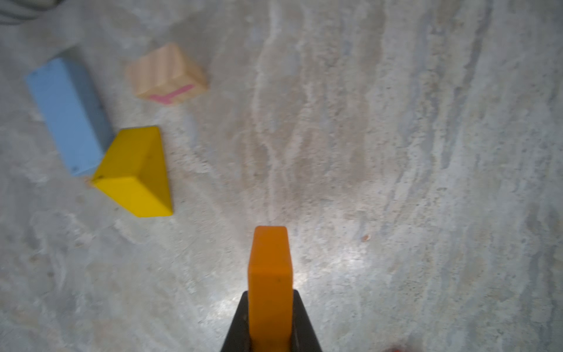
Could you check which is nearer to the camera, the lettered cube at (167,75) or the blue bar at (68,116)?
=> Closer: the lettered cube
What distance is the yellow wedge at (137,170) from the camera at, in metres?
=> That's 0.112 m.
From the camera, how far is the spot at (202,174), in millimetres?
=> Maybe 137 mm.
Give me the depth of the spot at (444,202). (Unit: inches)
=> The spot at (444,202) sits about 5.0 in away.
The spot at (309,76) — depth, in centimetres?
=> The depth is 12.0 cm.
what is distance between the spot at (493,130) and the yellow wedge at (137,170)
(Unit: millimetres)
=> It comes to 208 mm.
